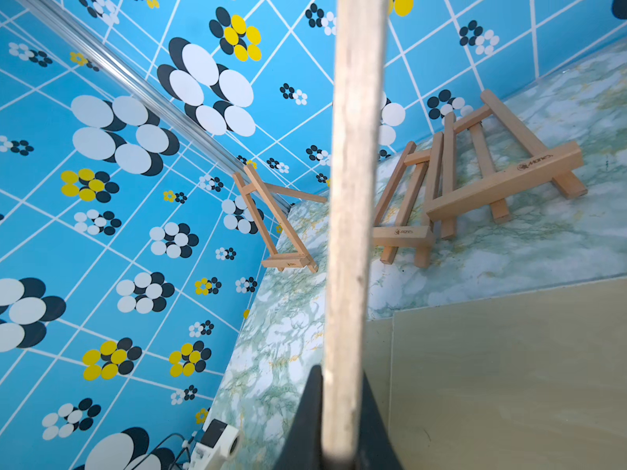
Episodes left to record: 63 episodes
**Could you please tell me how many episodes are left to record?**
There are 63 episodes left to record.

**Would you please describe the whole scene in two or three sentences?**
Several small wooden easels are on a marbled green and white surface, beside a bright blue wall covering patterned with white, black and yellow flowers. A long, pale wooden stick runs vertically through the foreground, with dark gripper parts around its lower end. A plain beige panel is at the lower right.

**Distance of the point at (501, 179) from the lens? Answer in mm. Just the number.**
343

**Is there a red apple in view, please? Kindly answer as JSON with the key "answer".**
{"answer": "no"}

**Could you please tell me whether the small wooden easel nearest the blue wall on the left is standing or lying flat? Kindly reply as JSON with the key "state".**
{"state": "standing"}

